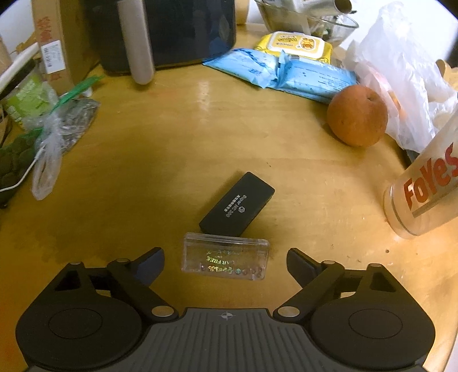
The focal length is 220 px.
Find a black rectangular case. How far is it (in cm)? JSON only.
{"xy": [237, 204], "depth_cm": 18.2}
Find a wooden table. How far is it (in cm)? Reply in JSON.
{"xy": [142, 160], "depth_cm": 22.2}
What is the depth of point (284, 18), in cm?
27.4
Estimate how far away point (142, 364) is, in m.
0.03
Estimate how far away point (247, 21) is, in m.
0.42
